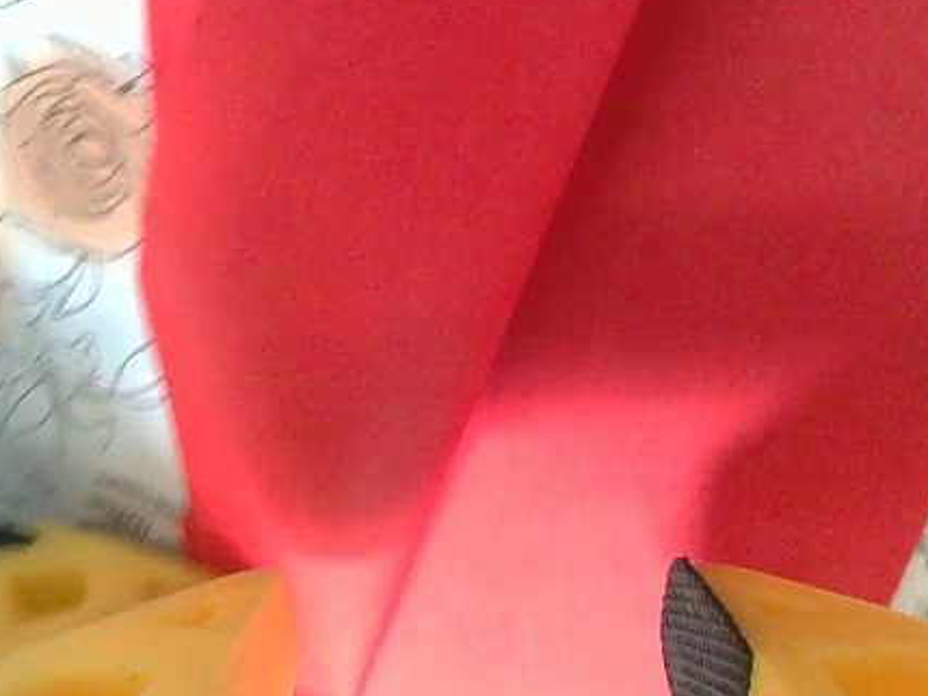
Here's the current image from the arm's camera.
**Check: the red sheet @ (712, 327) lies to the left of the end effector?**
no

**What forward advance puts the fingertips level with the red sheet in centimeters?**
0.8 centimeters

**In image space from the wrist cam, does the gripper go up or down toward the red sheet?**
up

